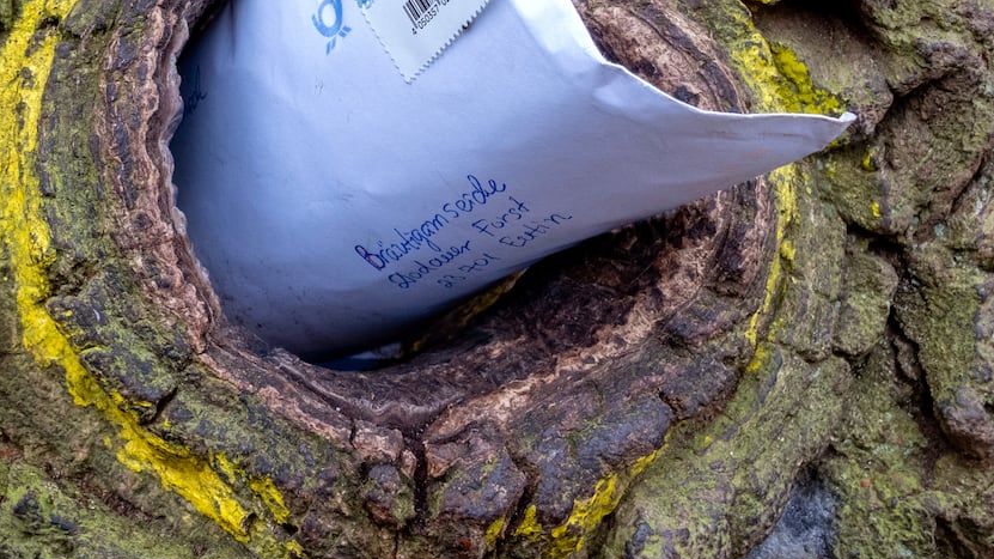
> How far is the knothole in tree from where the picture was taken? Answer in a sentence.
That's 38.6 centimeters.
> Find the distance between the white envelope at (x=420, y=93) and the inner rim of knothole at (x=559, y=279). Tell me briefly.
Approximately 9.3 centimeters.
